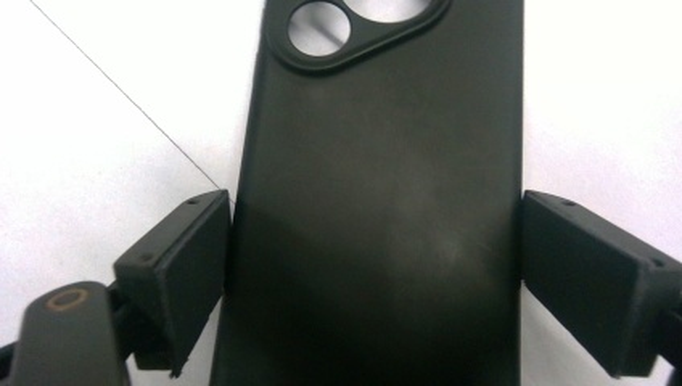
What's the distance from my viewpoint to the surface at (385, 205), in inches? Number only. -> 3.5
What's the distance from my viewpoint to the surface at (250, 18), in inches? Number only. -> 4.4
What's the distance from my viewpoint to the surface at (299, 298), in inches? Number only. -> 3.3
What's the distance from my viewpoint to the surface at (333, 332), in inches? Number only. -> 3.3
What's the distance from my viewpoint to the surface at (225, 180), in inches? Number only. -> 3.9
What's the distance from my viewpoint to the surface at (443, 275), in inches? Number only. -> 3.4
